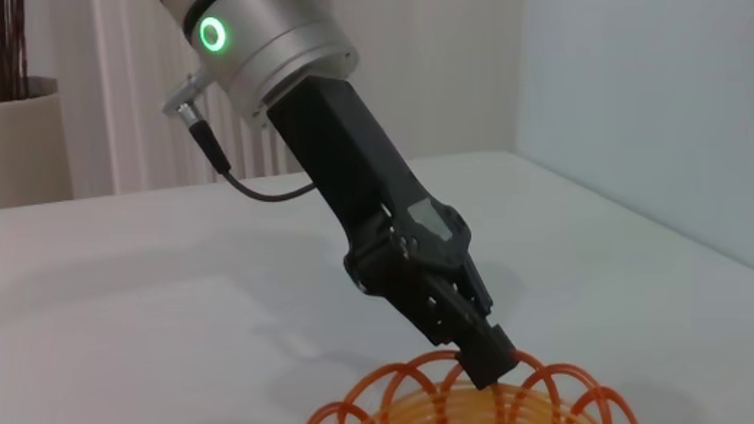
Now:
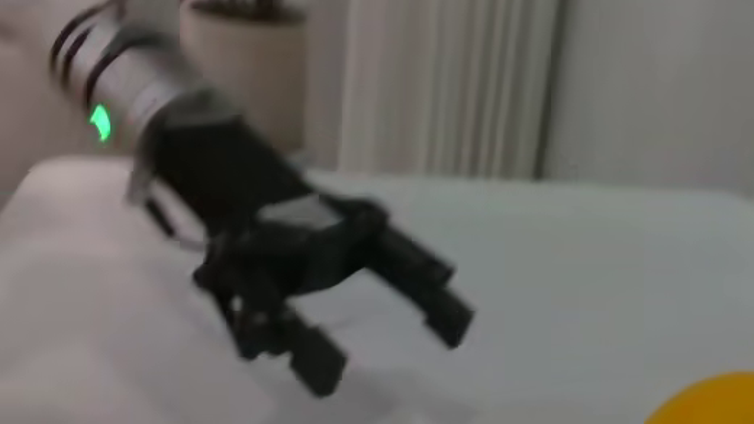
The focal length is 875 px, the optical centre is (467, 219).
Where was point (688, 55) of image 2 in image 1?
[437, 43]
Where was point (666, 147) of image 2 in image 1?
[435, 133]
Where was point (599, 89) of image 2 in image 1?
[366, 95]
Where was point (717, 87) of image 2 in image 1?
[467, 66]
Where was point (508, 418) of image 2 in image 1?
[307, 358]
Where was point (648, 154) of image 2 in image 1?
[422, 144]
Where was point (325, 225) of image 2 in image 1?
moved
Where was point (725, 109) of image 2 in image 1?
[479, 84]
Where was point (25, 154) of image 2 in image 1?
out of view
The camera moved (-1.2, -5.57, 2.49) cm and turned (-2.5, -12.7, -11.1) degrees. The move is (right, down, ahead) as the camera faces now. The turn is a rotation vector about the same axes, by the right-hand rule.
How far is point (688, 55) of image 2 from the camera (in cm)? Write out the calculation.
Same point in image 1: (437, 43)
Lens distortion: small
Corrected for the turn = (437, 43) rotated by (2.5, 12.7, 11.1) degrees = (672, 15)
Disparity in y = 15 − 55 = -40 px
Pixels from centre = 15 − 219 = -204 px
Depth = (focal length × move down − pixels from centre × move ahead) ÷ disparity = (875 × (-5.57) − (-204) × 2.49) ÷ (-40) = (-4873.75 − (-507.96)) ÷ (-40) = -4365.79 ÷ (-40) = 109.1 cm
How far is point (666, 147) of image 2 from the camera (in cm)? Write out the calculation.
Same point in image 1: (435, 133)
Lens distortion: small
Corrected for the turn = (435, 133) rotated by (2.5, 12.7, 11.1) degrees = (652, 107)
Disparity in y = 107 − 147 = -40 px
Pixels from centre = 107 − 219 = -112 px
Depth = (focal length × move down − pixels from centre × move ahead) ÷ disparity = (875 × (-5.57) − (-112) × 2.49) ÷ (-40) = (-4873.75 − (-278.88)) ÷ (-40) = -4594.87 ÷ (-40) = 114.9 cm
